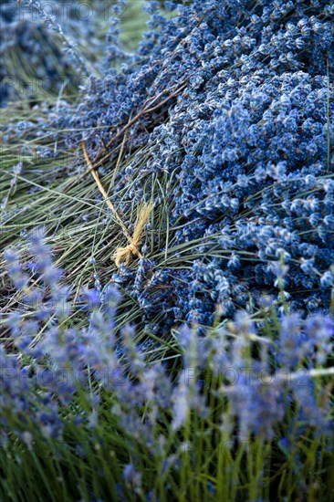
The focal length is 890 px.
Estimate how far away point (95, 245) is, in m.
1.04
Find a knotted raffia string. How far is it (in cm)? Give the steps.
Location: (138, 226)
Opposite edges: (84, 142), (140, 257)
Span in pixels = sqrt((140 - 84)^2 + (257 - 142)^2) = 128 px
Actual span ≈ 14.0 cm
Distance from the camera = focal length * actual span / span in pixels = 890 * 14.0 / 128 = 97.3 cm
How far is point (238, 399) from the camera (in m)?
0.70
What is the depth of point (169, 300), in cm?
95.2
